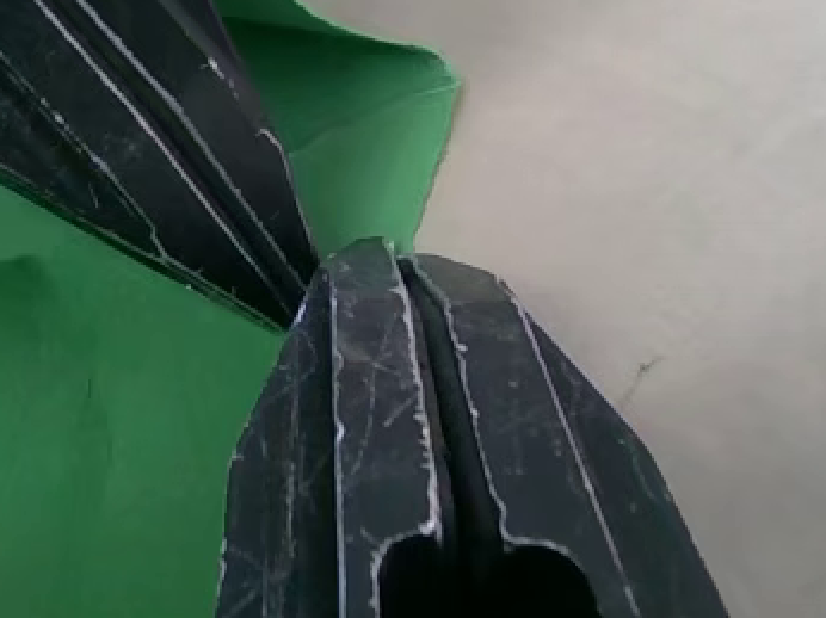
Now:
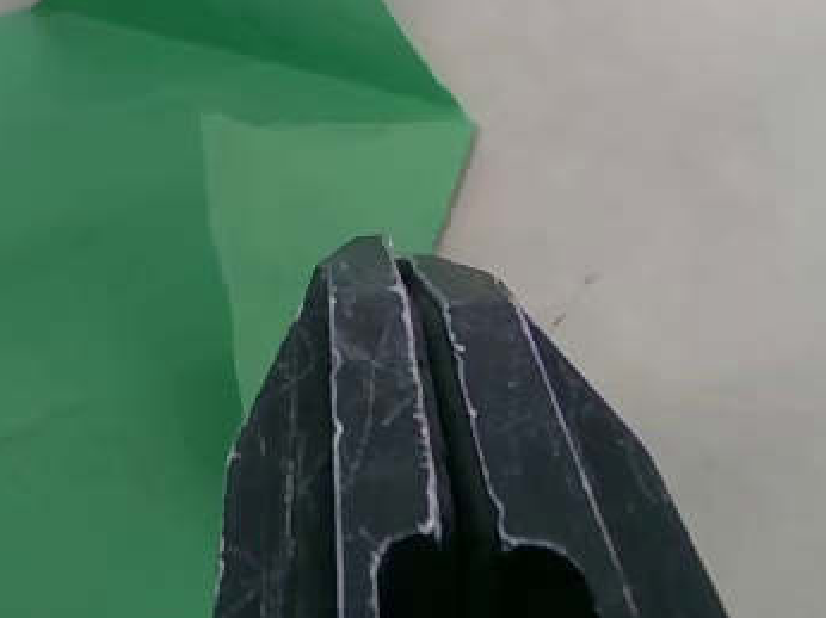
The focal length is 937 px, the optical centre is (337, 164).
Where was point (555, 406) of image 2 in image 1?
on the gripper
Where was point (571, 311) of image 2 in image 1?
[717, 401]
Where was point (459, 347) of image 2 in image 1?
on the gripper
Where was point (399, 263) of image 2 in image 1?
on the gripper
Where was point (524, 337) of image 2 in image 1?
on the gripper
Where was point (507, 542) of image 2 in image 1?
on the gripper
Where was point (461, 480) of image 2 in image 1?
on the gripper
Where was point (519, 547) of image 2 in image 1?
on the gripper
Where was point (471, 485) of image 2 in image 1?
on the gripper
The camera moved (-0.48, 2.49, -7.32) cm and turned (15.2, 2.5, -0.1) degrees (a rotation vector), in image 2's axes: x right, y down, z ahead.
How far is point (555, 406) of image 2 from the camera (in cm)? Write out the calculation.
Match in image 1: it moves with the camera, so can't triangulate
Estimated depth ≈ 6.7 cm
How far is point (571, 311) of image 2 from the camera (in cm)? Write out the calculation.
Match in image 1: (717, 401)
Lens distortion: small
With the camera's turn undone = (717, 401) rotated by (-15.2, -2.5, 0.1) degrees = (709, 685)
Shift in y = 685 − 311 = 374 px
Pixels from centre = 685 − 164 = 521 px
Depth = (focal length × move down − pixels from centre × move ahead) / shift = (937 × 2.49 − 521 × (-7.32)) / 374 = (2333.13 − (-3813.72)) / 374 = 6146.85 / 374 = 16.4 cm
